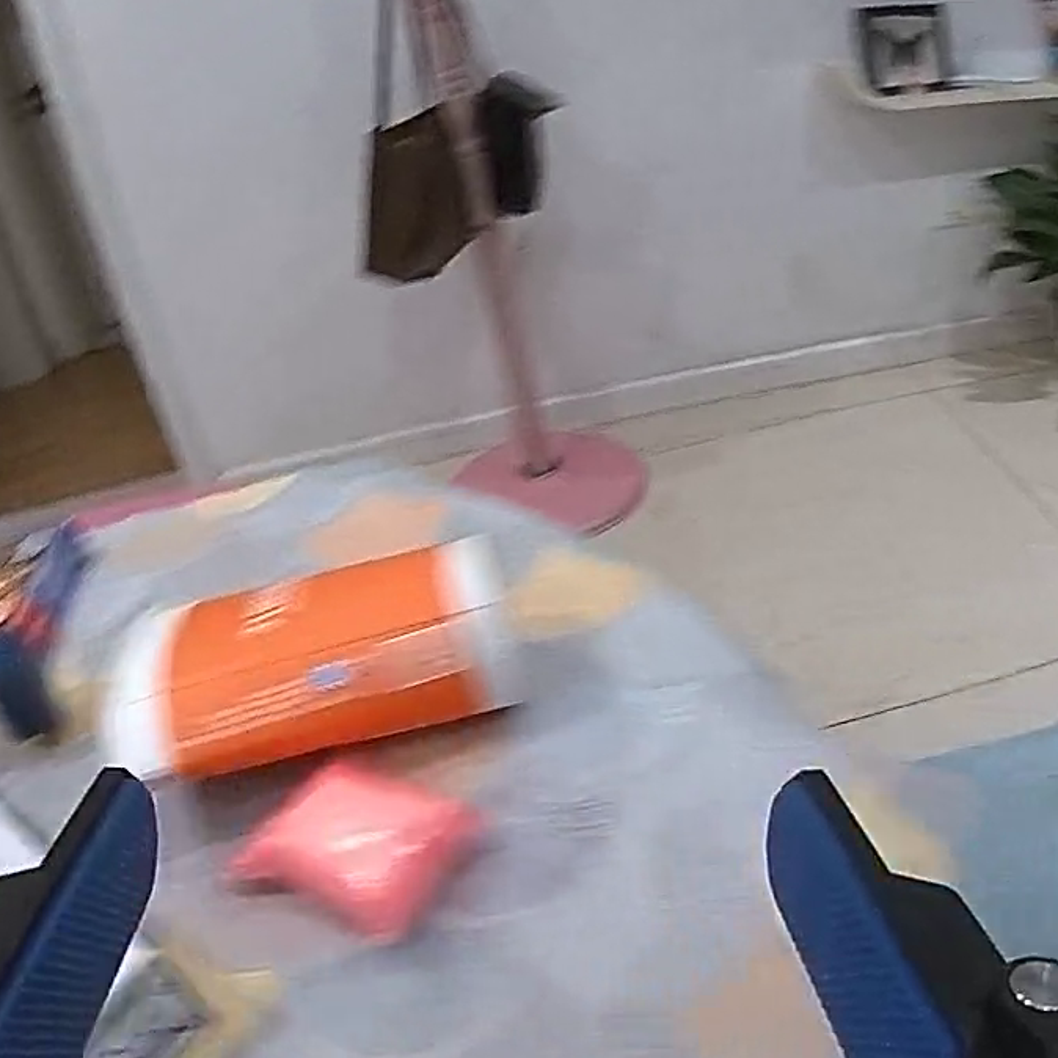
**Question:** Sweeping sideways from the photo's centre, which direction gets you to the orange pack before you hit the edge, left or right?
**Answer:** Left

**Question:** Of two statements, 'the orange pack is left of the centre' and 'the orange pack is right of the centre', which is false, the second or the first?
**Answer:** The second

